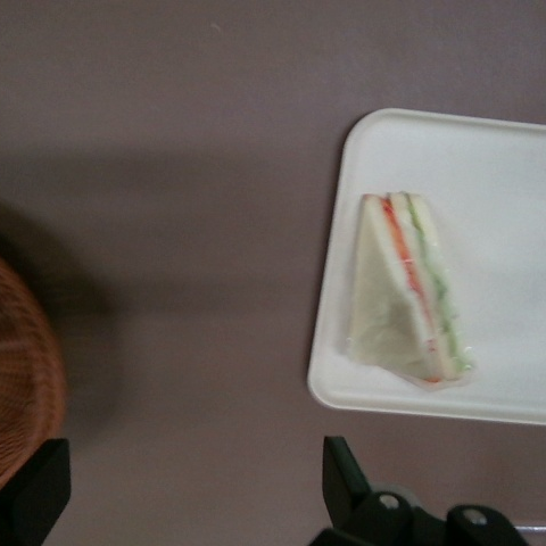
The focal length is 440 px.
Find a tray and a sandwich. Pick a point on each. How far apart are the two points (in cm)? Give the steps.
Tray: pixel (528, 228), depth ≈ 36.2 cm
Sandwich: pixel (405, 290), depth ≈ 36.0 cm
Gap in the image plane ≈ 11.5 cm
Depth gap = 36.2 - 36.0 = 0.2 cm
Straight-line distance = √(gap in the image plane² + depth gap²) = √(11.5² + 0.2²) = 11.5 cm
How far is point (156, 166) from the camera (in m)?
0.347
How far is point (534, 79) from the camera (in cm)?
32.4
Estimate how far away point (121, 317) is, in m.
0.392
